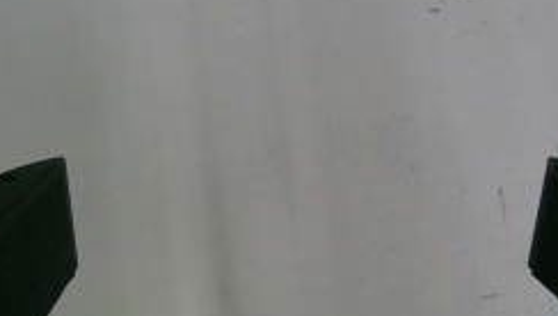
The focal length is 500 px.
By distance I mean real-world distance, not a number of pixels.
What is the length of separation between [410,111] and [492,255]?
2.77 inches

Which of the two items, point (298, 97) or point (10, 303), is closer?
point (10, 303)

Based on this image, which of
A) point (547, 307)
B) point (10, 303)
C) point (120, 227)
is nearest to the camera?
point (10, 303)

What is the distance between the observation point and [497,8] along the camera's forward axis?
8.92 inches

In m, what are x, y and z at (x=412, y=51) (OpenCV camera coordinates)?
(0.058, -0.047, 0.219)

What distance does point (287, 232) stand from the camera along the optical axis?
0.672ft

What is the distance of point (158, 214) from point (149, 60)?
0.063 m

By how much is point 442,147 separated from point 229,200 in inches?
3.70

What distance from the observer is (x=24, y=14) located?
198 mm

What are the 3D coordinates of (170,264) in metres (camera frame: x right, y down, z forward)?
(-0.044, 0.042, 0.198)

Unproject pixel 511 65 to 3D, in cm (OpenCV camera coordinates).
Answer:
(10.3, -4.1, 22.5)

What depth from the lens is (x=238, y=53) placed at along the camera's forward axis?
0.685 feet

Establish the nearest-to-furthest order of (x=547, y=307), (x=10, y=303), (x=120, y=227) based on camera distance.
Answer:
1. (x=10, y=303)
2. (x=120, y=227)
3. (x=547, y=307)

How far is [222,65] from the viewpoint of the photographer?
0.681ft

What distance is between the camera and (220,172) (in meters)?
0.203

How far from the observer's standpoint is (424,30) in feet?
0.725

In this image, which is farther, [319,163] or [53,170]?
[319,163]

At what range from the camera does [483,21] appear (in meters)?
0.225

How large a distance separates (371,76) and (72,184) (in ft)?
0.434

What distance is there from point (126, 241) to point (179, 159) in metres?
0.039

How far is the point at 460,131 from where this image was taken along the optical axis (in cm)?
21.9

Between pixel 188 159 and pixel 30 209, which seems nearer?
pixel 30 209

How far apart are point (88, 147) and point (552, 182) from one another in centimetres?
16.4
